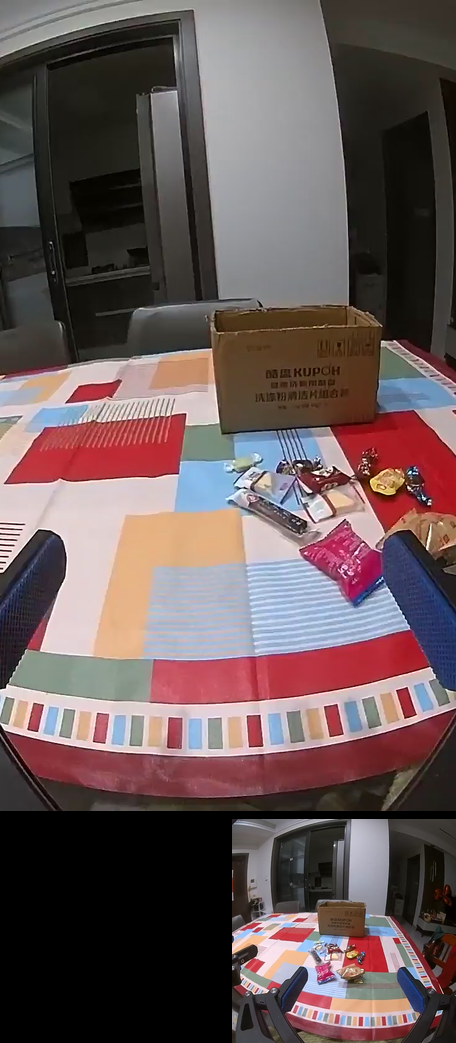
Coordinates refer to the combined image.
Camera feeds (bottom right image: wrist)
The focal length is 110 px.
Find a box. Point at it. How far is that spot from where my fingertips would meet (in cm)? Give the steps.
Where the fingertips would meet: pixel (353, 965), depth ≈ 12.9 cm
Box: pixel (341, 921), depth ≈ 51.9 cm
Forward = object depth - fingertip depth = 51.9 - 12.9 = 39.0 cm
Right of the fingertips ≈ -5.2 cm
Down from the fingertips ≈ -10.3 cm
Straight-line distance = sqrt(forward^2 + right^2 + down^2) = sqrt(39.0^2 + (-5.2)^2 + (-10.3)^2) = 40.7 cm
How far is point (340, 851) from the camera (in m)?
1.433
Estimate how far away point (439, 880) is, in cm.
181.6
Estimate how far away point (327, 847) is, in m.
2.809
